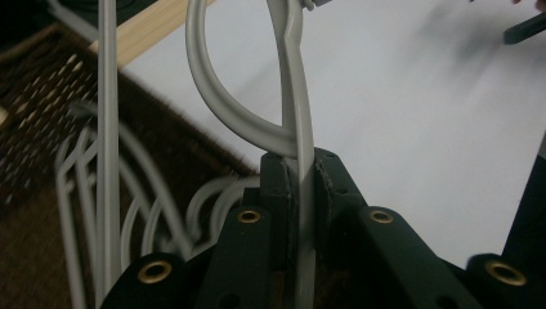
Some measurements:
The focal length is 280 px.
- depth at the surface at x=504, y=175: 13.2 inches
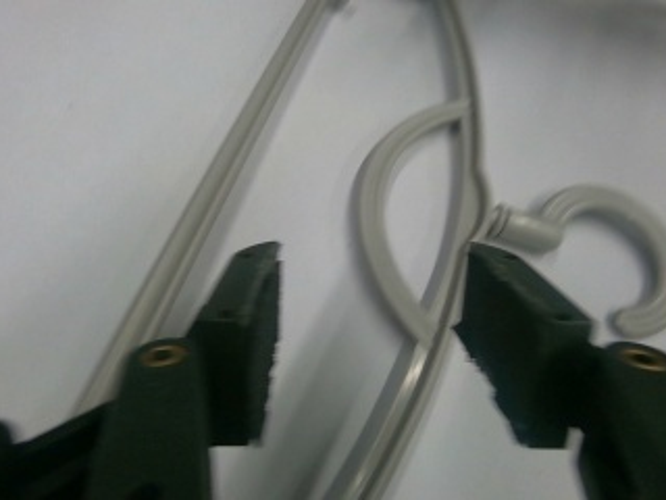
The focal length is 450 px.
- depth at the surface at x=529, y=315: 3.0 inches
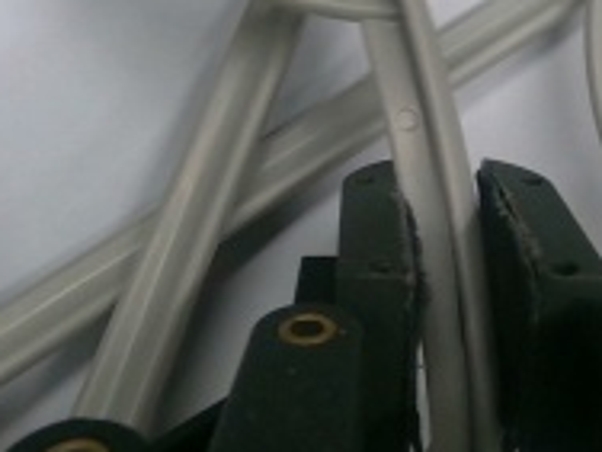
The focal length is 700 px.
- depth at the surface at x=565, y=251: 3.0 inches
